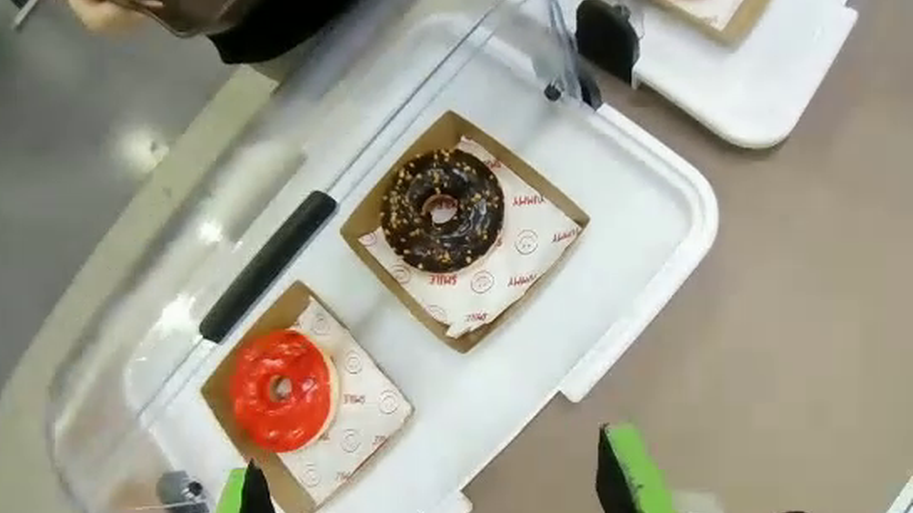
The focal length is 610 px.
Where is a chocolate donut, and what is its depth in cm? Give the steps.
Position in the image: (438, 176)
Endpoints: (381, 211), (503, 211)
Size in the image = 503 - 381 = 122 px
True size ≈ 9.2 cm
Distance from the camera = focal length × true size / size in the image = 610 × 9.2 / 122 = 46.0 cm
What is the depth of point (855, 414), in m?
0.327
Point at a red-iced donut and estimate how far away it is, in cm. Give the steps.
Position in the image: (285, 384)
Endpoints: (242, 350), (323, 431)
Size in the image = √((323 - 242)² + (431 - 350)²) = 115 px
True size ≈ 9.2 cm
Distance from the camera = focal length × true size / size in the image = 610 × 9.2 / 115 = 48.8 cm
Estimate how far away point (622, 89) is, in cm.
43.8
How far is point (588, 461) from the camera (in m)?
0.397
